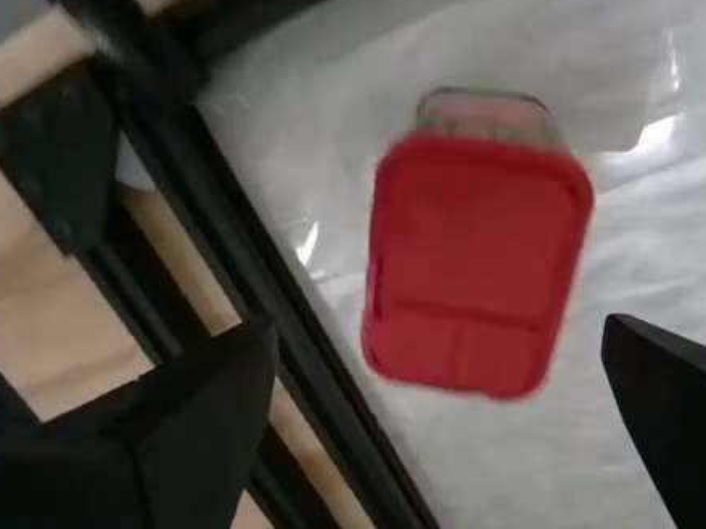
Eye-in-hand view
Input: I need the approach-axis distance from the fingertips to the box @ (475, 259). Give it in centimetres. Just the number.
Output: 1.3
Input: The box @ (475, 259), left or right of the fingertips, and how much, in centimetres? Just the number. Use signs: + is right.
Output: +0.8
Input: My camera shows the box @ (475, 259); should I move up or down in this frame to point straight at it?
Output: up
